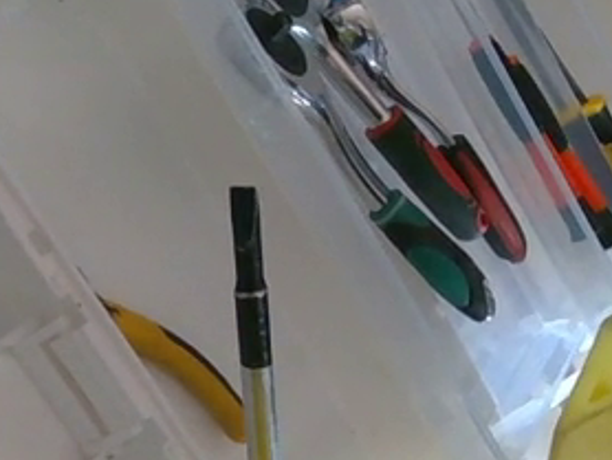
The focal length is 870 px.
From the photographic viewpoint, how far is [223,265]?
1.219ft

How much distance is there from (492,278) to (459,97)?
75mm

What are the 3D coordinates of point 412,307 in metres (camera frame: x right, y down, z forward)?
(0.041, 0.030, 0.332)

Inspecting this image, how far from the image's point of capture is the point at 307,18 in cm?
33.3

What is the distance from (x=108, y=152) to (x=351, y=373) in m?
0.150

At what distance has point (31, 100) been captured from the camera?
331 mm

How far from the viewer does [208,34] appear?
301mm

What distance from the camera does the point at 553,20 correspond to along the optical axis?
42.5cm

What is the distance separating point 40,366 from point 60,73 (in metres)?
0.147

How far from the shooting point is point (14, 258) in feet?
0.764

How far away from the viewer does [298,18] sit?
32.9 centimetres

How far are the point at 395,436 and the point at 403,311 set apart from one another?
88 mm

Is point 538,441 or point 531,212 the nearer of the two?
point 531,212

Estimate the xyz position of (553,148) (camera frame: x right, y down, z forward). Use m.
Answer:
(0.103, -0.033, 0.374)

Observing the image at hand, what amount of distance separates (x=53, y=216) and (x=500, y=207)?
0.583 feet

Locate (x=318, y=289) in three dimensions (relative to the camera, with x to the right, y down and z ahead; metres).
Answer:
(0.005, 0.028, 0.405)

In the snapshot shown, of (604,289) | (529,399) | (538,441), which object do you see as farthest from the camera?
(538,441)

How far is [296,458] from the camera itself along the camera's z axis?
360 millimetres

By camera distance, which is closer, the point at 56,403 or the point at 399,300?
the point at 56,403

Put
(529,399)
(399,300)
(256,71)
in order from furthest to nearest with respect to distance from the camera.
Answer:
1. (529,399)
2. (399,300)
3. (256,71)

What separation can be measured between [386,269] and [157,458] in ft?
0.385

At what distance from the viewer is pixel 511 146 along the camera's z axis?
1.197ft

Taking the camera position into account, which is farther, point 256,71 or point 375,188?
point 375,188
